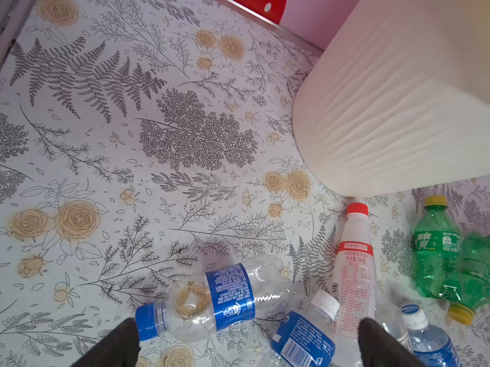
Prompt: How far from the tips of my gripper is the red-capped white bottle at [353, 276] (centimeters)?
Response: approx. 24.4 cm

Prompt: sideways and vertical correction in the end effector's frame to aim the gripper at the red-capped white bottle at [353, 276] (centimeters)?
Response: right: 13.6 cm, then down: 12.5 cm

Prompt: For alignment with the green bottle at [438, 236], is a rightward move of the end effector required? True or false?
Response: true

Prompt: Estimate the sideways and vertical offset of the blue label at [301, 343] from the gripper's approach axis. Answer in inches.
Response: right: 2.2 in, then down: 5.9 in

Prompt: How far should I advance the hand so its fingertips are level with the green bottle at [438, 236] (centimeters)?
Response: approx. 23.6 cm

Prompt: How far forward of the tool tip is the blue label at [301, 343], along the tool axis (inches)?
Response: approx. 3.7 in

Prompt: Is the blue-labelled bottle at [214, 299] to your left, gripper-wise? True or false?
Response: true

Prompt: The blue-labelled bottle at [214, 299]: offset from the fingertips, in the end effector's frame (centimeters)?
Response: left: 3.4 cm, then down: 9.1 cm, then forward: 9.6 cm

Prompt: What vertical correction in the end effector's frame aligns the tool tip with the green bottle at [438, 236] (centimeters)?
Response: down: 12.2 cm

